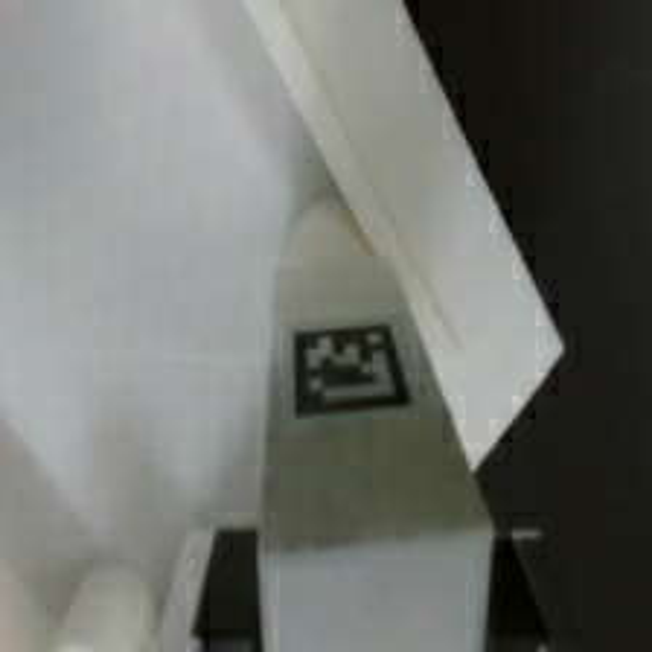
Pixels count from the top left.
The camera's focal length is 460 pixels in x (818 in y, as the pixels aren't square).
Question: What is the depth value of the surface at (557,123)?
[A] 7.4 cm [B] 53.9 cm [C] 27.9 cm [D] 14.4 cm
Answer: D

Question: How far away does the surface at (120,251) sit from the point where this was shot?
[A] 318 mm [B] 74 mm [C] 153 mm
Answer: C

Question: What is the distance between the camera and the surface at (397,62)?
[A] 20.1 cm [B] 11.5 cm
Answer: B

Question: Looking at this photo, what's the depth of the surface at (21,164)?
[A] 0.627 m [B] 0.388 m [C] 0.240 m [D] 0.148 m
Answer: D

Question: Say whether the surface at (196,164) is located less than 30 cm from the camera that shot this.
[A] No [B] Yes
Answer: B

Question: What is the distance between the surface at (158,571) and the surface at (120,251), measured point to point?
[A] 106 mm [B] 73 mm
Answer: B

